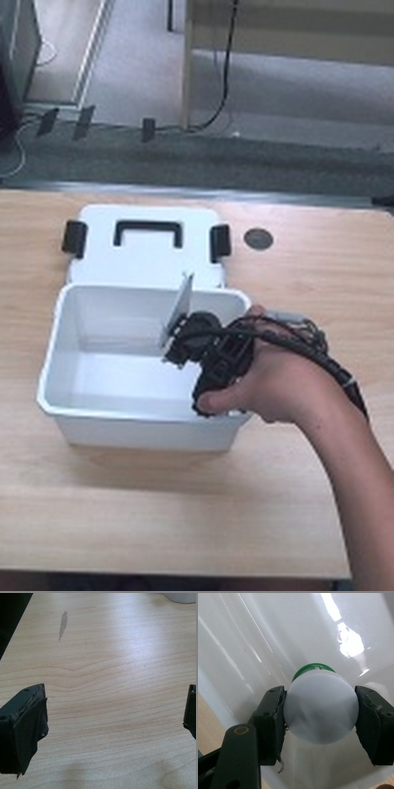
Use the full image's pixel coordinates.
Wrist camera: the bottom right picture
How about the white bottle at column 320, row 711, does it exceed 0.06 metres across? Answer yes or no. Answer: no
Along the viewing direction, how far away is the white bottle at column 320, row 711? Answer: 0.090 metres
